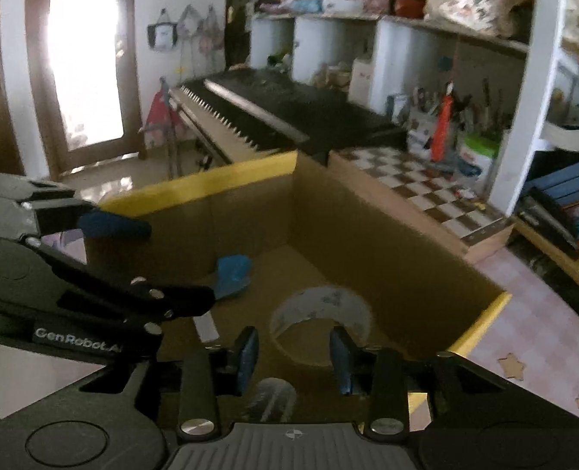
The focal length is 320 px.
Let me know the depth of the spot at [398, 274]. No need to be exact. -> Around 25cm.
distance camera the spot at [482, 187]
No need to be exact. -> Around 51cm.
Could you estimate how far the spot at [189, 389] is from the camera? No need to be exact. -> Around 7cm.
